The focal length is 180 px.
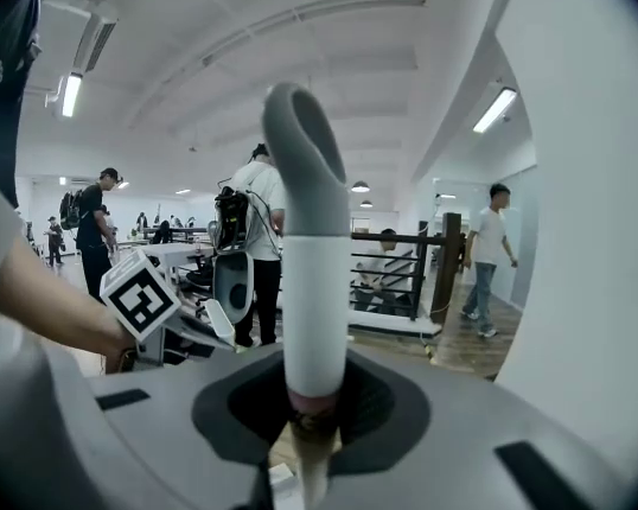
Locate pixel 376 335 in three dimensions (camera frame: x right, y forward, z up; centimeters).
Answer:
(58.1, 168.5, -81.0)

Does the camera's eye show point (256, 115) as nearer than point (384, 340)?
No

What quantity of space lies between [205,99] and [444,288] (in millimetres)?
4754

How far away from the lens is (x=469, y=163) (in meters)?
3.01

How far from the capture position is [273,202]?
40.80 inches

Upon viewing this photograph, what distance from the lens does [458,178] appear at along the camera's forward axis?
321.1 centimetres

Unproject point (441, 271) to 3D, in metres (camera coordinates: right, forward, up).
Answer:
(1.227, 1.591, -0.163)

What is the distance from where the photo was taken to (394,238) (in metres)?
1.69

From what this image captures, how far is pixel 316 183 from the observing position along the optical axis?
6.9 cm

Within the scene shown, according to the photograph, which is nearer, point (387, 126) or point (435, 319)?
point (435, 319)

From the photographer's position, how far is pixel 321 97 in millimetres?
2731

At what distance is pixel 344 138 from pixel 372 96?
1.42m

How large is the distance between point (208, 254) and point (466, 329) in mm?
3181

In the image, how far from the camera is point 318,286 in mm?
70

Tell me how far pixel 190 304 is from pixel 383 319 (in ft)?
7.71

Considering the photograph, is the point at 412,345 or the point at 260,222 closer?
the point at 260,222

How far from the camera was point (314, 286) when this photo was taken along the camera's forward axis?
0.07 meters

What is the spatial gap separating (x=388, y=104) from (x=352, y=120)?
84.7 centimetres

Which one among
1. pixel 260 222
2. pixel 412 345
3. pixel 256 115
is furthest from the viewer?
pixel 256 115

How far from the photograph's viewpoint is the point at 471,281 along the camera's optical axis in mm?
3447

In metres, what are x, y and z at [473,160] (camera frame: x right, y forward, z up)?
(3.417, 2.946, 2.065)

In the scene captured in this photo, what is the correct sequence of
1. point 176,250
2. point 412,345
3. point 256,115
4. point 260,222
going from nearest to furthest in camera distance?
1. point 260,222
2. point 412,345
3. point 176,250
4. point 256,115

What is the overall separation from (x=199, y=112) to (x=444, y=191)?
5577 mm
